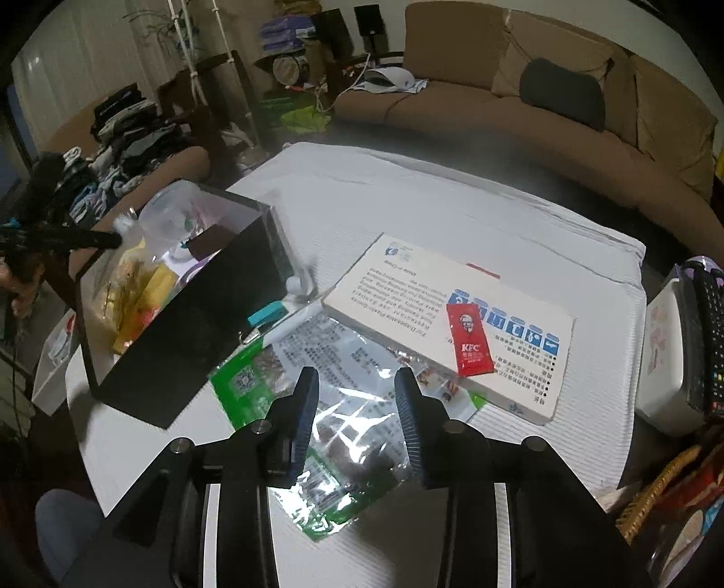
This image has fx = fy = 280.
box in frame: Yes
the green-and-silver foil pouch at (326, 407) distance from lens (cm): 24.9
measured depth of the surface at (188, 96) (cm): 82.8
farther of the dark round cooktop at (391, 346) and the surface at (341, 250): No dark round cooktop visible
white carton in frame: Yes
